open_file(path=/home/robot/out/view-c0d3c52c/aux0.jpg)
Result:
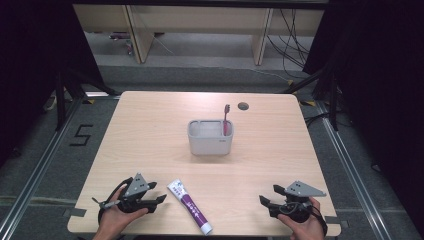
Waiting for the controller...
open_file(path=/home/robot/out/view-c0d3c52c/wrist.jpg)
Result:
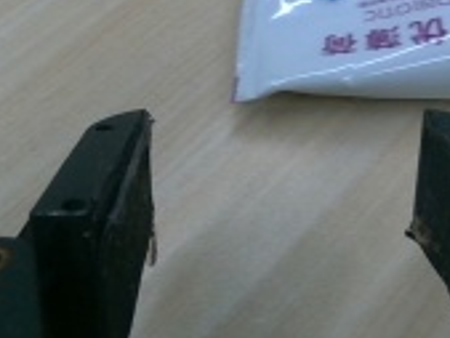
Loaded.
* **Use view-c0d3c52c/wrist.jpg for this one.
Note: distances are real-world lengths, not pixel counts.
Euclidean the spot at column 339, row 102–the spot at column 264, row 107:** 19 millimeters
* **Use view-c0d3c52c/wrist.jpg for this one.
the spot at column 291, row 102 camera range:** 144 millimeters
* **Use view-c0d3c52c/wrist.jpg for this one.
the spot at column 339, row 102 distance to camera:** 144 millimeters
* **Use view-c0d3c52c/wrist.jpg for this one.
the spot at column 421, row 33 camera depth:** 129 millimeters
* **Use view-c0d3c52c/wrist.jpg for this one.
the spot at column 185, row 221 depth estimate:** 132 millimeters
